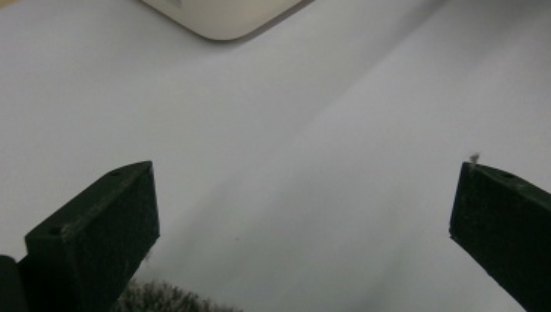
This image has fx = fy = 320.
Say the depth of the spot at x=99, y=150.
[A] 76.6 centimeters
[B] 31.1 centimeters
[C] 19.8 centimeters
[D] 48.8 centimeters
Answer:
C
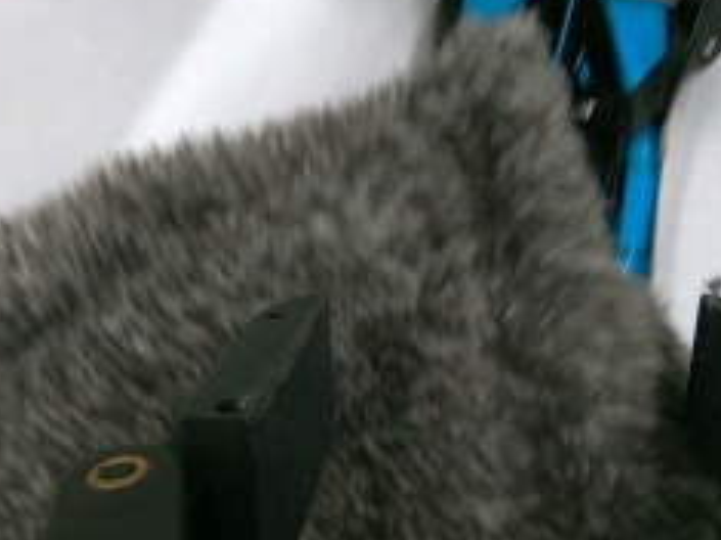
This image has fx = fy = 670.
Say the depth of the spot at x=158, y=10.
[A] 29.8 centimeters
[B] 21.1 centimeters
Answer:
B
